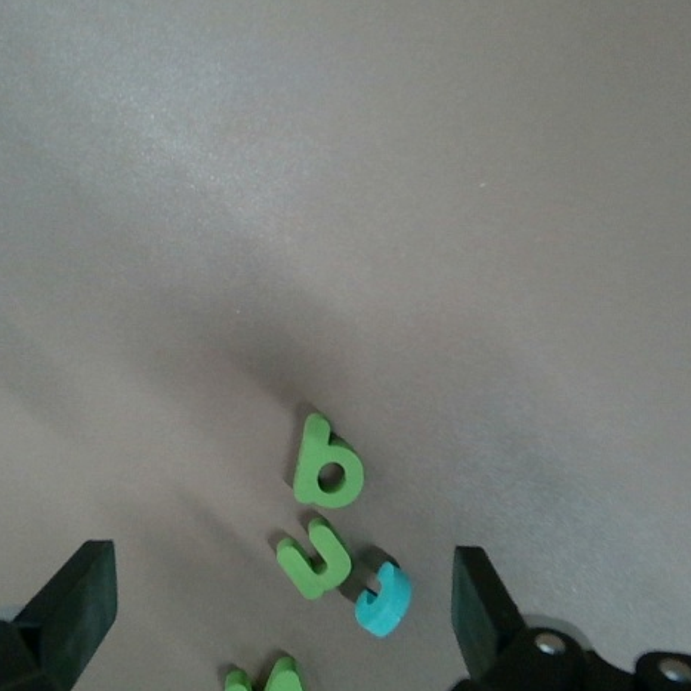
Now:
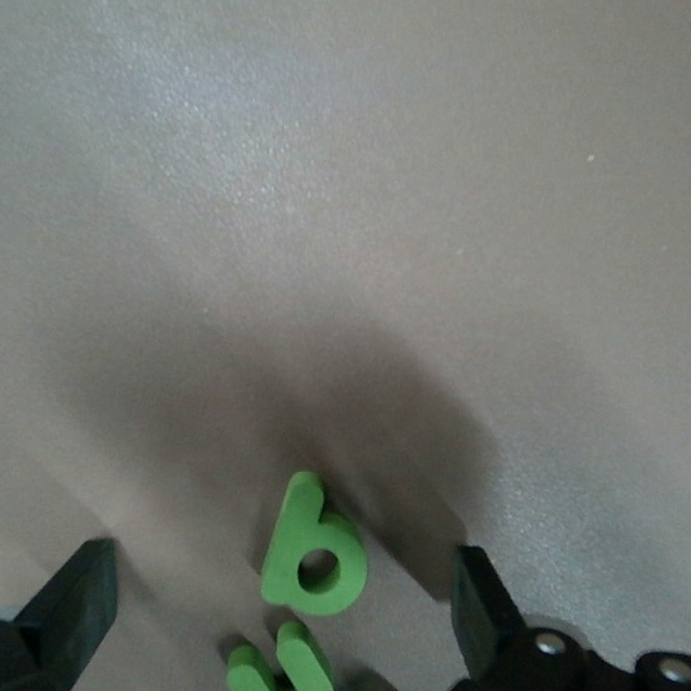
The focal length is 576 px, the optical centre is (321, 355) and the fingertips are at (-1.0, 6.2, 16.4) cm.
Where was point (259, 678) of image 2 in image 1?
[300, 556]
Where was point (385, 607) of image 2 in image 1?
[379, 500]
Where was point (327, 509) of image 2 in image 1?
[333, 435]
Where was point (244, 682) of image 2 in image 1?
[290, 559]
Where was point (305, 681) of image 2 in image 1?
[330, 554]
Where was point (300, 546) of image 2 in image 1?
[317, 462]
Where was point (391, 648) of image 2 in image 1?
[386, 530]
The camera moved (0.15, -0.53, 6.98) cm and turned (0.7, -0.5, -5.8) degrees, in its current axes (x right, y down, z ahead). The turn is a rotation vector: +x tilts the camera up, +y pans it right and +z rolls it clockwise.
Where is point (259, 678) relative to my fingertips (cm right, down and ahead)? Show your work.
Same point in image 1: (300, 556)
Lens distortion: small
Corrected for the turn = (300, 556) rotated by (-0.7, 0.5, 5.8) degrees = (284, 561)
Parallax in y = 561 - 678 = -117 px
Pixels from centre = 561 - 355 = 206 px
Depth = (focal length * move down - pixels from centre * move ahead) / parallax = (576 * (-0.53) - 206 * 6.98) / (-117) = (-305.28 - 1437.88) / (-117) = -1743.16 / (-117) = 14.9 cm
Right of the camera = (x - centre x) * depth / focal length = (259 - 321) * 14.9 / 576 = -1.6 cm
Down from the camera = (y - centre y) * depth / focal length = (678 - 355) * 14.9 / 576 = 8.4 cm
From the fingertips = (right, down, depth) - fingertips = (-1.6, 8.4, 14.9) - (-1.0, 6.2, 16.4) = (-0.6, 2.2, -1.5) cm
Between the fingers? no
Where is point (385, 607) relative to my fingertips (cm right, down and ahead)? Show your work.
Same point in image 1: (379, 500)
Lens distortion: small
Corrected for the turn = (379, 500) rotated by (-0.7, 0.5, 5.8) degrees = (369, 513)
Parallax in y = 513 - 607 = -94 px
Pixels from centre = 513 - 355 = 158 px
Depth = (focal length * move down - pixels from centre * move ahead) / parallax = (576 * (-0.53) - 158 * 6.98) / (-94) = (-305.28 - 1102.84) / (-94) = -1408.12 / (-94) = 15.0 cm
Right of the camera = (x - centre x) * depth / focal length = (385 - 321) * 15.0 / 576 = 1.7 cm
Down from the camera = (y - centre y) * depth / focal length = (607 - 355) * 15.0 / 576 = 6.6 cm
From the fingertips = (right, down, depth) - fingertips = (1.7, 6.6, 15.0) - (-1.0, 6.2, 16.4) = (2.7, 0.4, -1.4) cm
Between the fingers? maybe
